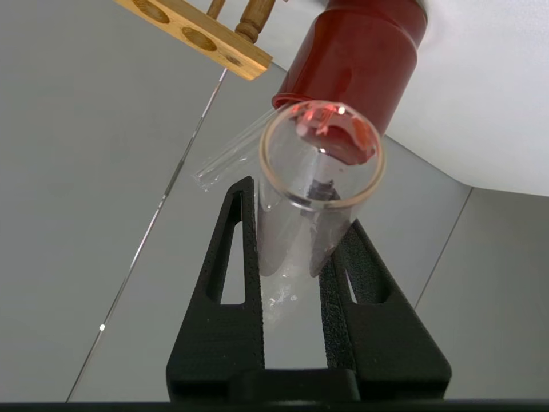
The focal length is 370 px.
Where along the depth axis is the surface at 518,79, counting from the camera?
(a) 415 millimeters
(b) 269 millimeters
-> (b) 269 millimeters
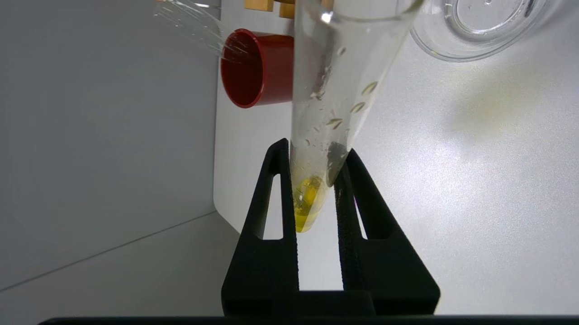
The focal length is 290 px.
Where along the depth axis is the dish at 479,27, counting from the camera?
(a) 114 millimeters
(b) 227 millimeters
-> (b) 227 millimeters
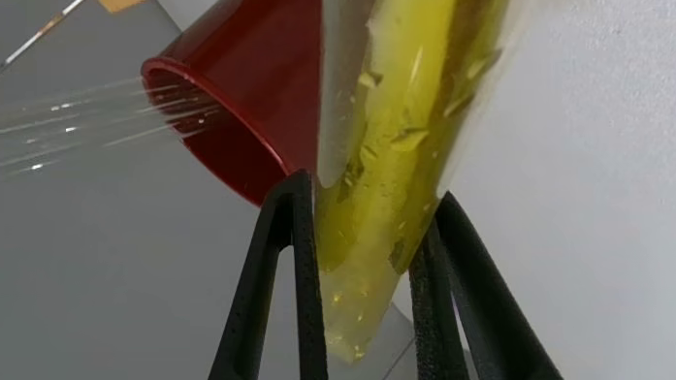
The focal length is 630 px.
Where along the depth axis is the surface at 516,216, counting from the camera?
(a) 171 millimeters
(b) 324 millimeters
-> (b) 324 millimeters
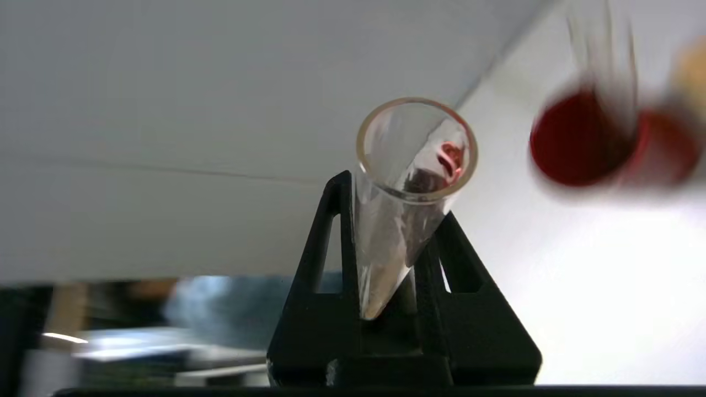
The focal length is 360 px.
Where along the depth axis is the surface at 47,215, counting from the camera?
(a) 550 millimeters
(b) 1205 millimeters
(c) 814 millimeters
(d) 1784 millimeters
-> (a) 550 millimeters
